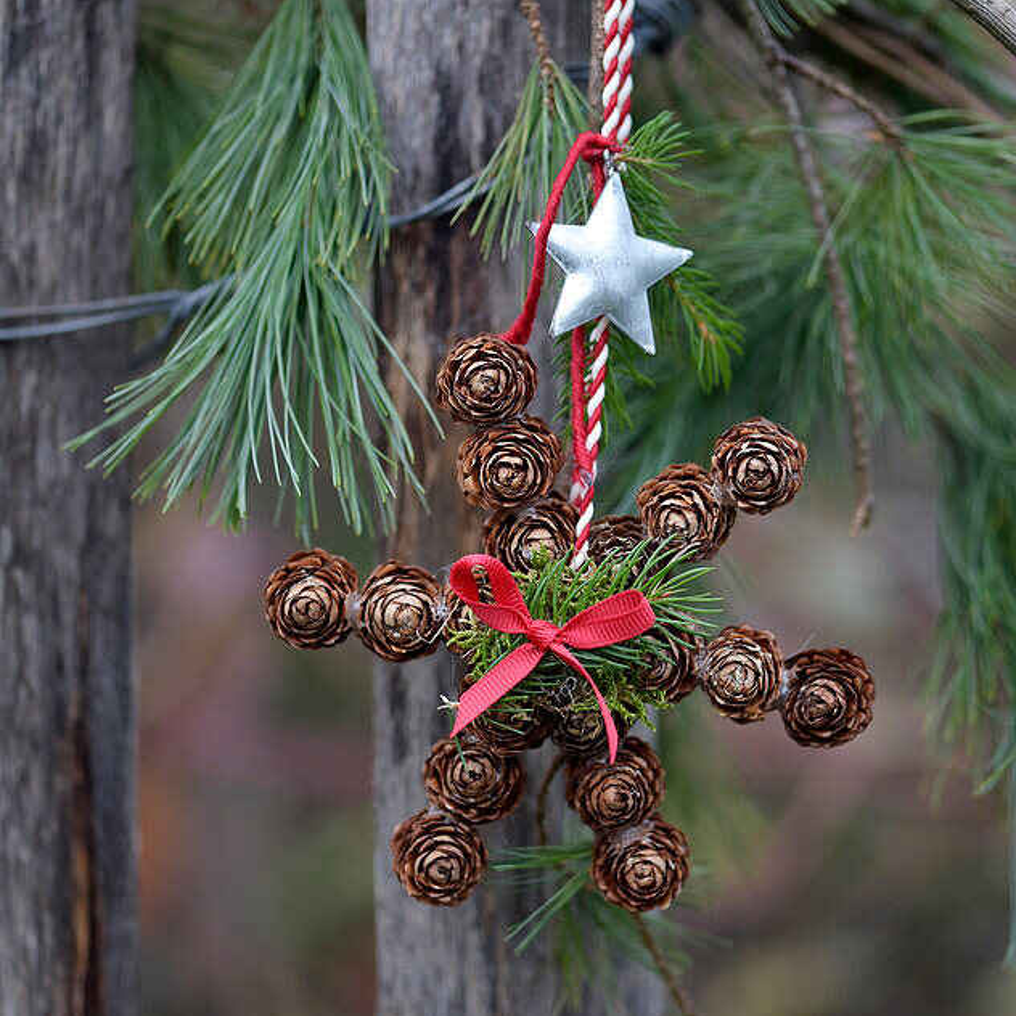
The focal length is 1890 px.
The true width of the pine cone star ornament located at [574, 642] is 0.12 meters.
The red and white twisted cord located at [613, 57] appears at a camera distance of 0.42 meters.
The red ribbon bow is roughly 0.04 meters across.
